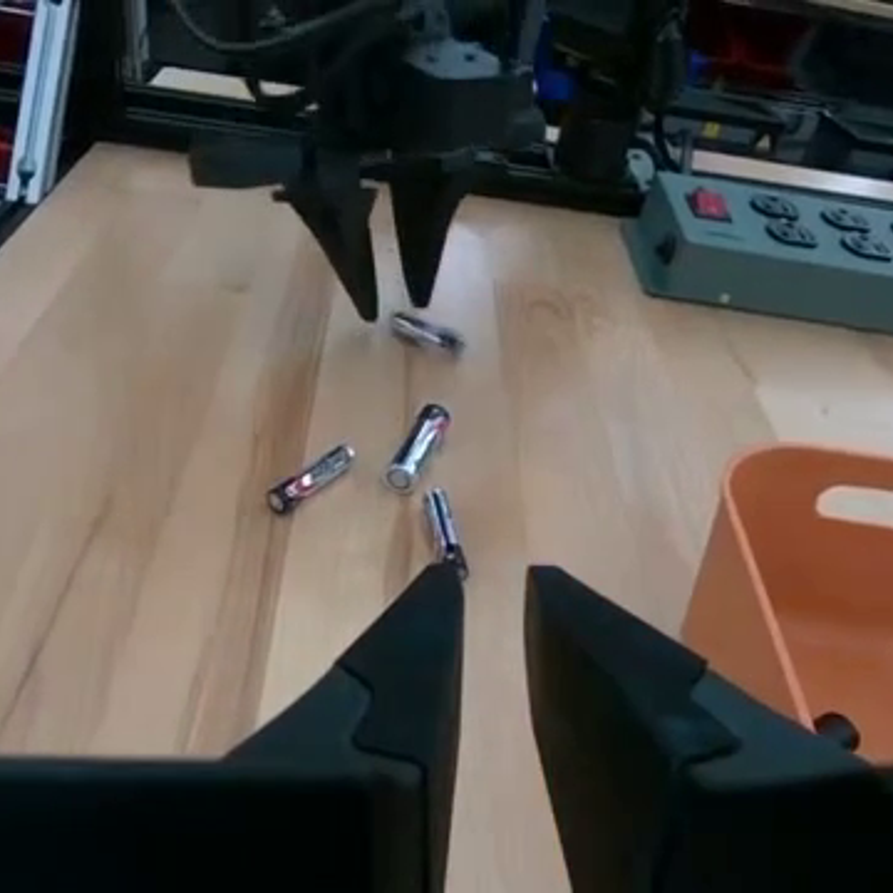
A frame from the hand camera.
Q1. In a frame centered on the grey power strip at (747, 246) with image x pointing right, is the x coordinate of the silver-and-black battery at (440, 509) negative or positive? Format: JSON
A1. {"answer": "negative"}

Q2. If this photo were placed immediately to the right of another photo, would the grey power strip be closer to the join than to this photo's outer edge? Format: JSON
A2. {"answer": "no"}

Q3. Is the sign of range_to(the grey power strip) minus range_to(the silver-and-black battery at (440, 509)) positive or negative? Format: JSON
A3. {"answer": "positive"}

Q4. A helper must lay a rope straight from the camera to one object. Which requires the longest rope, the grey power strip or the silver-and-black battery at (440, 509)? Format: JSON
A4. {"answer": "the grey power strip"}

